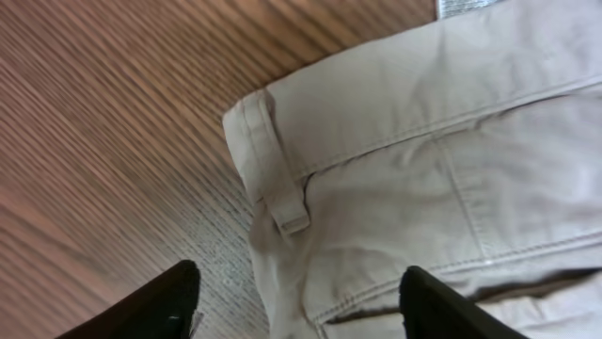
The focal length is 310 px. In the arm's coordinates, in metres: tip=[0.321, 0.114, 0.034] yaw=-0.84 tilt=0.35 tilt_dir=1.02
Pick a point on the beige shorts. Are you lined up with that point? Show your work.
Beige shorts: at (417, 150)
Where the gripper would land: (309, 235)
Gap right in the picture ≈ 0.045 m
Gap up in the picture ≈ 0.039 m
Picture right, in the arm's axes = (cos(yaw), sin(yaw)) = (cos(-0.84), sin(-0.84)) = (0.667, -0.745)
Picture up, in the arm's axes = (-sin(yaw), cos(yaw)) = (0.745, 0.667)
Move = gap right × picture right + gap up × picture up = 0.045 × (0.667, -0.745) + 0.039 × (0.745, 0.667) = (0.059, -0.008) m
New position = tip + move = (0.321, 0.114) + (0.059, -0.008) = (0.380, 0.106) m
Length of the move = √(0.059² + (-0.008)²) = 0.060 m
Lined up (within 0.02 m)? 0.060 ≥ 0.02, so no
